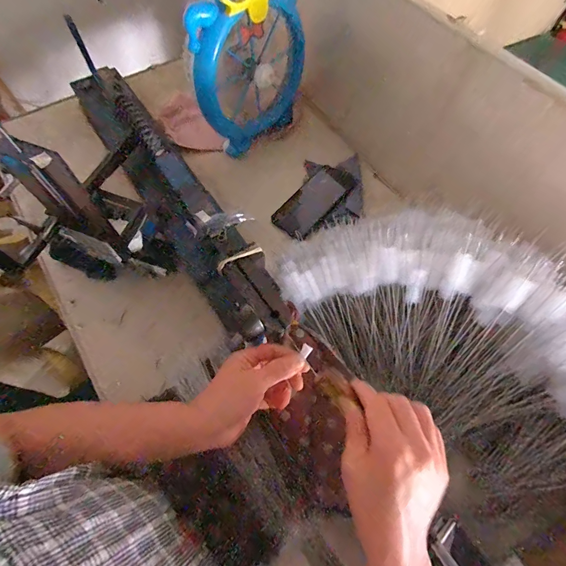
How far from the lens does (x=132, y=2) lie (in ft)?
3.241

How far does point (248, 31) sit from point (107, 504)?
0.624 meters

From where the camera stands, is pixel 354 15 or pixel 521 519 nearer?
pixel 521 519

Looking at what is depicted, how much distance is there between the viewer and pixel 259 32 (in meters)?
0.536

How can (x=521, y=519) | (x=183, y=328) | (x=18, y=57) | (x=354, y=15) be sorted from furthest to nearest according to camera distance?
(x=18, y=57) → (x=354, y=15) → (x=183, y=328) → (x=521, y=519)

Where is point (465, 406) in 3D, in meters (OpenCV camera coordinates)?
(0.234, 0.159, 0.428)

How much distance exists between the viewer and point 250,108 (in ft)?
2.112

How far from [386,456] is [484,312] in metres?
0.225

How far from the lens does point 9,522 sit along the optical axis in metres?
0.200

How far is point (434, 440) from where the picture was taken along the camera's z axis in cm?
27.0

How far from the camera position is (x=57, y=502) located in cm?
22.9

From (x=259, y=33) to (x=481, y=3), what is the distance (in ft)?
6.476

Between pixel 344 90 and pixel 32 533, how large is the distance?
781mm

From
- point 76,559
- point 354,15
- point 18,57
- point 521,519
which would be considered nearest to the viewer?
point 76,559

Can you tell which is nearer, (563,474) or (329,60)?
(563,474)

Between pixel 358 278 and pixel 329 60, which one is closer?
pixel 358 278

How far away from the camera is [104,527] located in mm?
238

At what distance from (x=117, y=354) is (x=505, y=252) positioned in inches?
21.22

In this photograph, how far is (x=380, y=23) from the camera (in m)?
0.613

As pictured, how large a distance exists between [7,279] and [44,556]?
1.770 ft

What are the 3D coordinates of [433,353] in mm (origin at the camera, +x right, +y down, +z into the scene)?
(195, 91, 431)

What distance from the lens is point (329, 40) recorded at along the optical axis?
0.634m

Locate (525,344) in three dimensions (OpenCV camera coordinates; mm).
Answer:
(278, 70, 382)
